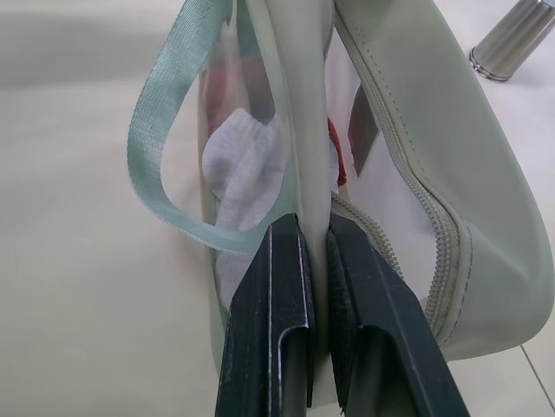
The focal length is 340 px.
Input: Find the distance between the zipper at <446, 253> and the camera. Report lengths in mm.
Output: I'd say 87 millimetres.
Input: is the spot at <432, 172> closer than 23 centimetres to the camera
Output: Yes
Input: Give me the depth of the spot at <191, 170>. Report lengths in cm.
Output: 24.8 centimetres or so.
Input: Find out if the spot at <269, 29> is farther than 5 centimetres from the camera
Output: Yes
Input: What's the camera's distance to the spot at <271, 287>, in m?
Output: 0.063 metres or so.
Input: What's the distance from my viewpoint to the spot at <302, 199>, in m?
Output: That's 0.080 metres.
